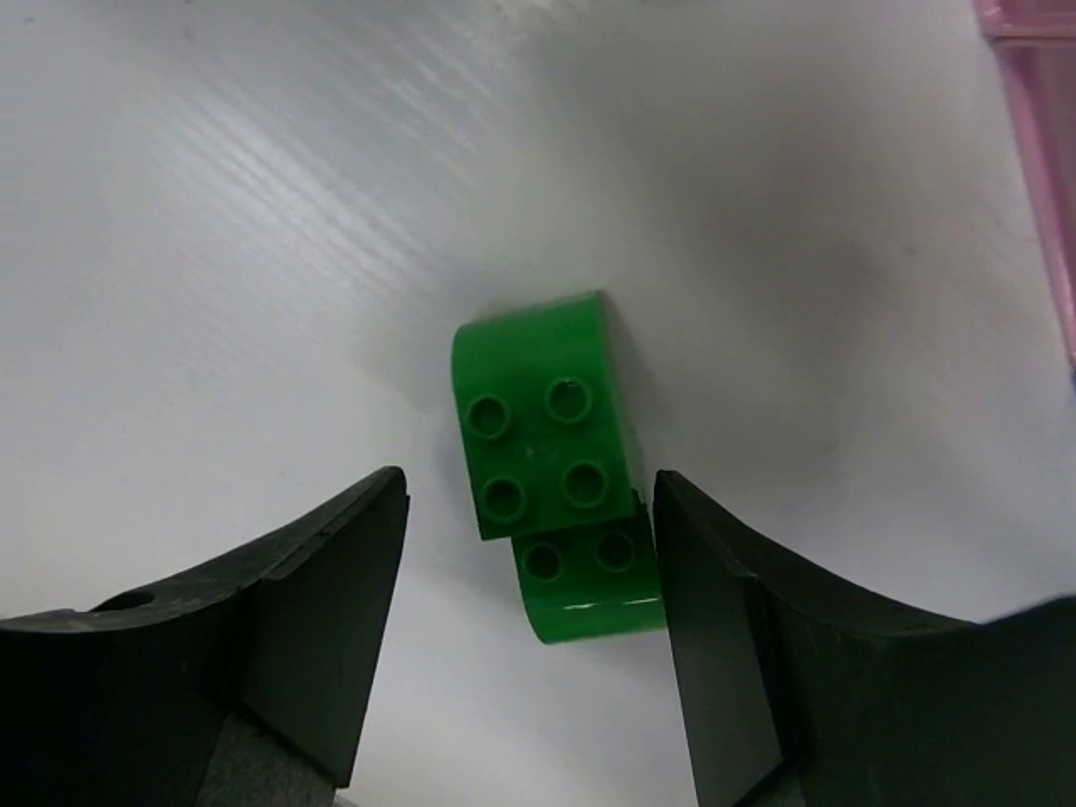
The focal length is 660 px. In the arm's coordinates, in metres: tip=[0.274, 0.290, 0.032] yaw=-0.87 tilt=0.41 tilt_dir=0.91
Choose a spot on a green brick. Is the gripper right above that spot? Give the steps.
Green brick: at (543, 429)
Spot straight below the gripper: (526, 483)
Error right in the picture ≈ 0.005 m
Error up in the picture ≈ 0.022 m
Picture right, in the arm's axes = (cos(yaw), sin(yaw)) = (cos(-0.87), sin(-0.87)) = (0.645, -0.764)
Picture up, in the arm's axes = (-sin(yaw), cos(yaw)) = (0.764, 0.645)
Move = error right * picture right + error up * picture up = 0.005 * (0.645, -0.764) + 0.022 * (0.764, 0.645) = (0.020, 0.010) m
Goal = tip + move = (0.274, 0.290) + (0.020, 0.010) = (0.294, 0.300) m
Distance to move = sqrt(0.020^2 + 0.010^2) = 0.022 m
Lined up (within 0.02 m)? 0.022 >= 0.02, so no
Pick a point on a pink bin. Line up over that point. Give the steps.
Pink bin: at (1033, 32)
Spot straight below the gripper: (526, 483)
Error right in the picture ≈ 0.085 m
Error up in the picture ≈ 0.089 m
Picture right, in the arm's axes = (cos(yaw), sin(yaw)) = (cos(-0.87), sin(-0.87)) = (0.645, -0.764)
Picture up, in the arm's axes = (-sin(yaw), cos(yaw)) = (0.764, 0.645)
Move = error right * picture right + error up * picture up = 0.085 * (0.645, -0.764) + 0.089 * (0.764, 0.645) = (0.123, -0.008) m
Goal = tip + move = (0.274, 0.290) + (0.123, -0.008) = (0.397, 0.282) m
Distance to move = sqrt(0.123^2 + (-0.008)^2) = 0.123 m
Lined up to begin with (within 0.02 m)? 0.123 >= 0.02, so no
